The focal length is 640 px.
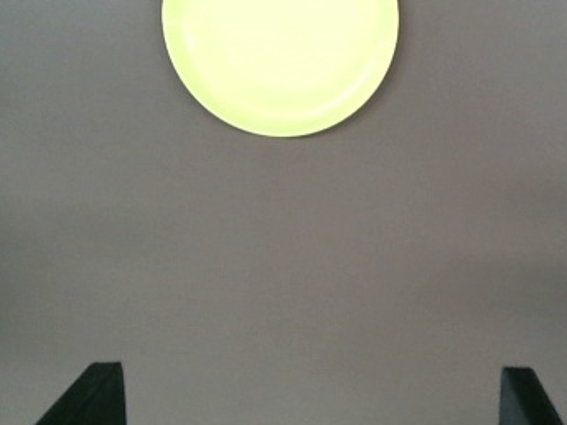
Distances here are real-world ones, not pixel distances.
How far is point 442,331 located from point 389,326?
4.7cm

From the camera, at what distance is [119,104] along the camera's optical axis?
54.7cm

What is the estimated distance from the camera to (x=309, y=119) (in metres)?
0.518

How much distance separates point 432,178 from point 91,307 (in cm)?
32.6

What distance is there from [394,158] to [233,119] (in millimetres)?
137

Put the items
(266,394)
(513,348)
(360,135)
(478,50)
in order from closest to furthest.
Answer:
(478,50) → (360,135) → (513,348) → (266,394)

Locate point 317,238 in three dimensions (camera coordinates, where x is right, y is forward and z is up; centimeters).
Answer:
(3.0, 55.6, -2.1)

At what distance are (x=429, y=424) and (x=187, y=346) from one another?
23.3cm

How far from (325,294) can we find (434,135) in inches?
6.65

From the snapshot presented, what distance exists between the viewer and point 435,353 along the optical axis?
0.573m

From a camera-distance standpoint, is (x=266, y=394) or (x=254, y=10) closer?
(x=254, y=10)

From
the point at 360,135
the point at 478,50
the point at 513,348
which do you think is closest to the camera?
the point at 478,50

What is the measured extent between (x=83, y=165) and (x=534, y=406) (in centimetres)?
49.9

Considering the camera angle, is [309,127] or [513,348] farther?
[513,348]

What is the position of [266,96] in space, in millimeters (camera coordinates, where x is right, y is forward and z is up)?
(-14, 520, 95)

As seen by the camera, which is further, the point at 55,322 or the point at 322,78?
the point at 55,322

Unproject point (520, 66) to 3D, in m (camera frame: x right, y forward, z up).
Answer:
(0.191, 0.489, 0.117)

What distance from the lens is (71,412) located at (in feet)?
0.442

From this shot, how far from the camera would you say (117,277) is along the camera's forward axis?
0.594 m

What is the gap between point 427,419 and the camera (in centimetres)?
59.3

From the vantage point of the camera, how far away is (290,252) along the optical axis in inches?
22.20

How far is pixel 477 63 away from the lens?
49.3cm

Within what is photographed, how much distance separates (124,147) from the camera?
0.557 m
